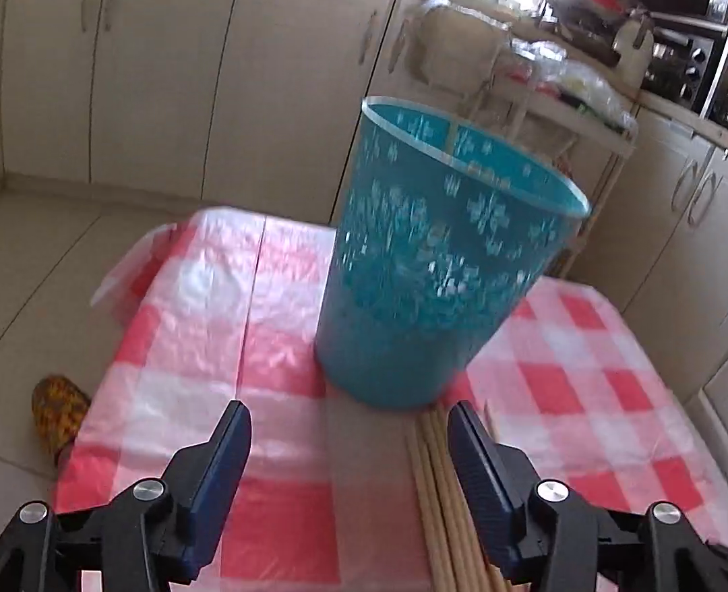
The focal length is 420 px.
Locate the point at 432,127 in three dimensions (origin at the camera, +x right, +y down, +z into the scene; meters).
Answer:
(0.046, -0.112, 0.257)

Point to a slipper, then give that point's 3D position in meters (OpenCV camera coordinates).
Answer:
[60, 405], at (-0.451, 0.162, 0.482)

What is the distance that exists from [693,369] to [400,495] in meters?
0.85

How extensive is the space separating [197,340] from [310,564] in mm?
152

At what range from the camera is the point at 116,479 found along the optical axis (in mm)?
159

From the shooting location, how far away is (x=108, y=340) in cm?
72.0

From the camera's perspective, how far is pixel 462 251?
17.5 centimetres

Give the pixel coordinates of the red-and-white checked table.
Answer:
(276, 499)

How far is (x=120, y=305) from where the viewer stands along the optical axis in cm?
38.9

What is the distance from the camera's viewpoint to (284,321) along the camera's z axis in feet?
0.94

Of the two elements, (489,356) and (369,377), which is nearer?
(369,377)

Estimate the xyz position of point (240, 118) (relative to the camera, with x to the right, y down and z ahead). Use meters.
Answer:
(-0.310, -0.453, 0.954)

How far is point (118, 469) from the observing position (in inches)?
6.42

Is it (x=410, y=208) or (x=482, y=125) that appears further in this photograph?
(x=482, y=125)

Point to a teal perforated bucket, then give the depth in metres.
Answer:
(437,263), 0.182 metres

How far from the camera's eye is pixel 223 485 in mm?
89

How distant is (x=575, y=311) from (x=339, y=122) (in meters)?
0.77

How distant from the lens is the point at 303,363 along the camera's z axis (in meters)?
0.26

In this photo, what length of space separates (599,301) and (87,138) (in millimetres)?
1255

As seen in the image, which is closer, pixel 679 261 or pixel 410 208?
pixel 410 208
